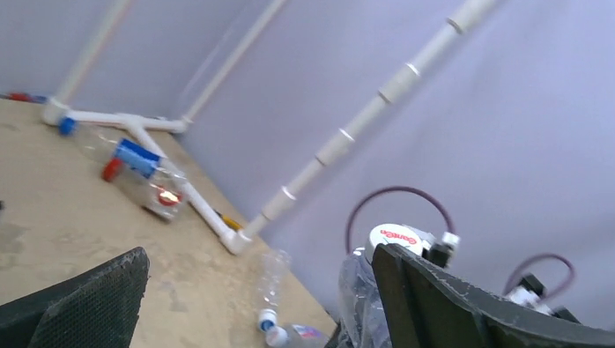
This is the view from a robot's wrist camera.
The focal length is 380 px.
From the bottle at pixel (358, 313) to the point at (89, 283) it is 18.5 cm.
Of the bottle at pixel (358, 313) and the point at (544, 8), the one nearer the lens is the bottle at pixel (358, 313).
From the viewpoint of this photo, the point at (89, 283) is 9.6 cm away.
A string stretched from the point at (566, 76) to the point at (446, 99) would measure 20.9 cm.
